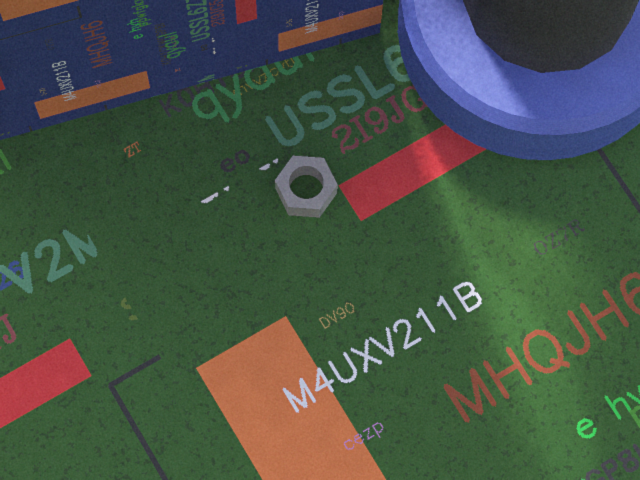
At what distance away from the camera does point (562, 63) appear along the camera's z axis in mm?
651

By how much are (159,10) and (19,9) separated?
0.052 metres

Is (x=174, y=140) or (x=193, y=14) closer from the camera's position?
(x=193, y=14)

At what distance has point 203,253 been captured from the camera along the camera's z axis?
2.212ft

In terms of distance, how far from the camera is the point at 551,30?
2.041ft

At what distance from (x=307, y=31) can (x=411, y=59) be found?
38 millimetres

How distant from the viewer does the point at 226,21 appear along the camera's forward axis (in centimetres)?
64.5

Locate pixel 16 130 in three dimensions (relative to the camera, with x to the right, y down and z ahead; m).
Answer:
(-0.109, -0.039, 0.680)

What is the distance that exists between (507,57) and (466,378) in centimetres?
11.3

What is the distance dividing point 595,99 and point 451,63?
0.051 metres

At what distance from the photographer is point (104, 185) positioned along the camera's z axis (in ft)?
2.234

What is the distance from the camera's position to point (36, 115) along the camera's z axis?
2.207 ft

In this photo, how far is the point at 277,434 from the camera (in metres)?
0.656

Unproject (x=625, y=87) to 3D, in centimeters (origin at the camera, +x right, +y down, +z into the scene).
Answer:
(10.6, -5.3, 65.6)

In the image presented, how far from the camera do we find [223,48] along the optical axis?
0.667 meters

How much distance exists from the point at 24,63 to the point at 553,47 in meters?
0.177

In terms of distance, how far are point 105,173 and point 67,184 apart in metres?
0.014

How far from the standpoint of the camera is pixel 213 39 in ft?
2.153

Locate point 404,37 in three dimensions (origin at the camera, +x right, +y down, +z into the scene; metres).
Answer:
(0.030, -0.072, 0.674)
